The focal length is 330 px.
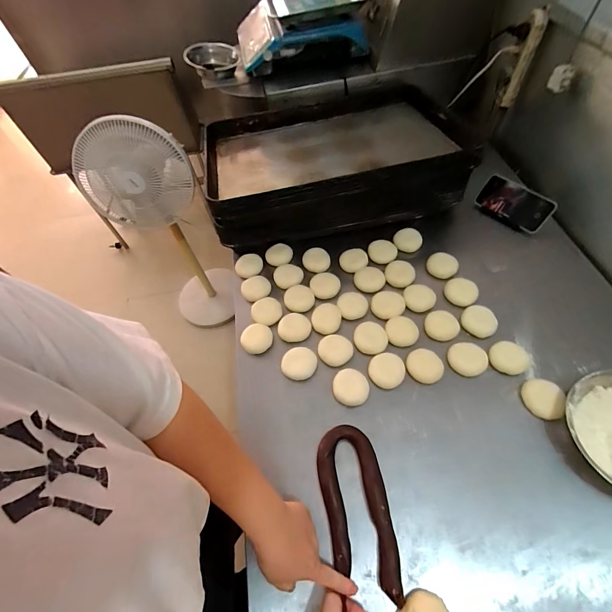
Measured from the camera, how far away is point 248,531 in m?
0.38

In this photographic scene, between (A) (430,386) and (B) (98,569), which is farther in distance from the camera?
(A) (430,386)

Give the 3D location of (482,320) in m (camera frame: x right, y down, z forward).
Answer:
(0.343, 0.028, 0.633)

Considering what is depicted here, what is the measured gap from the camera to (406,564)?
45.7 centimetres

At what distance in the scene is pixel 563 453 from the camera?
0.52 metres

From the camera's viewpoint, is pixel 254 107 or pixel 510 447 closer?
pixel 510 447

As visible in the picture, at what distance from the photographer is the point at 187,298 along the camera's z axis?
176.7 cm

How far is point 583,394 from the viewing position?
0.54 meters

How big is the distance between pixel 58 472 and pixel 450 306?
0.67 m

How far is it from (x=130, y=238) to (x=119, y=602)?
2.24 m

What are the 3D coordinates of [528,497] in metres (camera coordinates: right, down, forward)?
(0.331, 0.286, 0.486)

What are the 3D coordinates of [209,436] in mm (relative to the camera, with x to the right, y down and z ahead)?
(-110, 150, 374)

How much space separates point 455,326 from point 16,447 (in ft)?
2.09

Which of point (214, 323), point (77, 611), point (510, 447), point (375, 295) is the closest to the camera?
point (77, 611)

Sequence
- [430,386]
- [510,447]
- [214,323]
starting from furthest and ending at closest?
[214,323]
[430,386]
[510,447]

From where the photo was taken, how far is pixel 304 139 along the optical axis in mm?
924

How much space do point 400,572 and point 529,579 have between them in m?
0.17

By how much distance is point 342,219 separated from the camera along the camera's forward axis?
74.9 cm

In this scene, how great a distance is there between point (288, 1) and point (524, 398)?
4.400ft

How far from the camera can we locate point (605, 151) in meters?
0.66

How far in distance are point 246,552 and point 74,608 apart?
0.38 m

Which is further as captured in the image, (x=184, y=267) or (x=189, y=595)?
(x=184, y=267)

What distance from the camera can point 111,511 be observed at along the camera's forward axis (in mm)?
202
